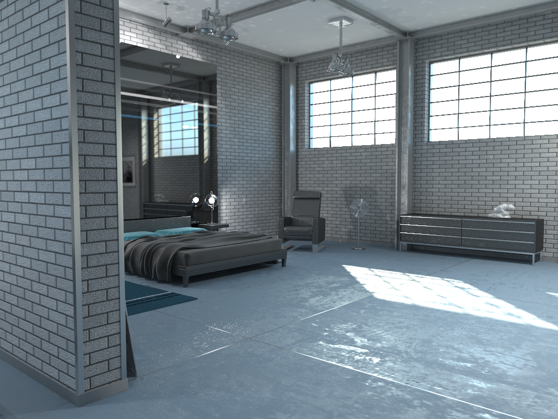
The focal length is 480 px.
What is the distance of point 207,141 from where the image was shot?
29.9 ft

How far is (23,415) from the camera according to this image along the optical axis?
268 centimetres

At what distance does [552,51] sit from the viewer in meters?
7.72

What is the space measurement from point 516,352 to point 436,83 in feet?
21.0

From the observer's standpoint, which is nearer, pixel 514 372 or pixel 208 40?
pixel 514 372

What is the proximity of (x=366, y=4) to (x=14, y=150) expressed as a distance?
233 inches

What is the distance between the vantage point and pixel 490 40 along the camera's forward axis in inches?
320

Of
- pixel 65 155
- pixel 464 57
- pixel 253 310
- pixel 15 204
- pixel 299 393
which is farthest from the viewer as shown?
pixel 464 57

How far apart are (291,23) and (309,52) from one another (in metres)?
1.89

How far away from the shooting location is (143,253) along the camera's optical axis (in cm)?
630

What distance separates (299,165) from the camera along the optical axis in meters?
10.9

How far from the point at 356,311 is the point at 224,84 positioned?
6178 millimetres

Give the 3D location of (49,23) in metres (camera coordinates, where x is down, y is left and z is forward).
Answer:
(-1.08, 1.33, 2.81)

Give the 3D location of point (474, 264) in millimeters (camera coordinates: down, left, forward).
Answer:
(852, -3008, 7440)

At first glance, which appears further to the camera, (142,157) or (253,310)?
(142,157)

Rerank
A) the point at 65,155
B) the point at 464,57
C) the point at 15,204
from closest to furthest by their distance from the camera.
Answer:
the point at 65,155
the point at 15,204
the point at 464,57

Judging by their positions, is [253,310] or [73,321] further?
[253,310]

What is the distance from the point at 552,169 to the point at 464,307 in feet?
13.0

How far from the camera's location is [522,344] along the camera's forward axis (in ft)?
12.6

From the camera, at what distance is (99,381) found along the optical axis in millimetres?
2880

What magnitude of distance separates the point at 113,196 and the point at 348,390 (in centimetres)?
187

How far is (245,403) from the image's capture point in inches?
111

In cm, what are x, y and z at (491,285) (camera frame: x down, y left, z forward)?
(94, -264, 600)
